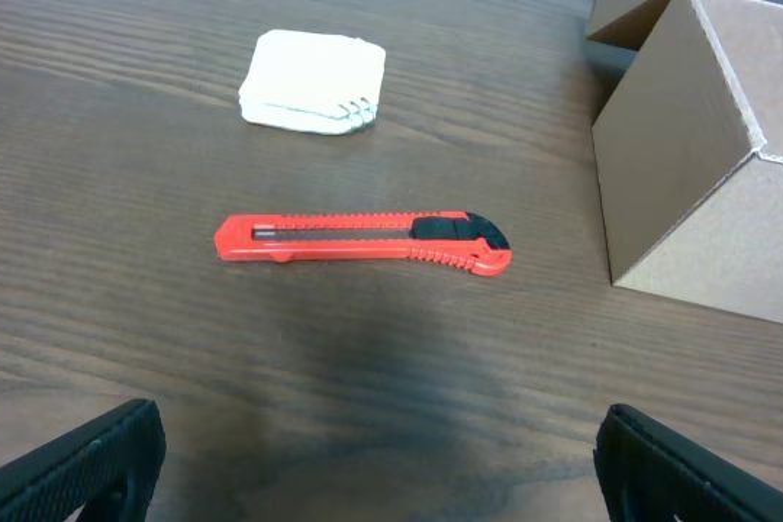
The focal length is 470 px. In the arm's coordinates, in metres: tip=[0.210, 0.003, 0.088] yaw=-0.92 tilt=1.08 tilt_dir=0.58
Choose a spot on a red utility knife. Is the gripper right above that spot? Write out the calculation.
Red utility knife: pixel (456, 239)
Spot straight below the gripper: (339, 504)
Error right in the picture ≈ 0.051 m
Error up in the picture ≈ 0.120 m
Picture right, in the arm's axes = (cos(yaw), sin(yaw)) = (cos(-0.92), sin(-0.92)) = (0.606, -0.796)
Picture up, in the arm's axes = (-sin(yaw), cos(yaw)) = (0.796, 0.606)
Move = error right × picture right + error up × picture up = 0.051 × (0.606, -0.796) + 0.120 × (0.796, 0.606) = (0.126, 0.032) m
New position = tip + move = (0.210, 0.003) + (0.126, 0.032) = (0.336, 0.035) m
Distance to move = √(0.126² + 0.032²) = 0.130 m
Lined up (within 0.02 m)? 0.130 ≥ 0.02, so no
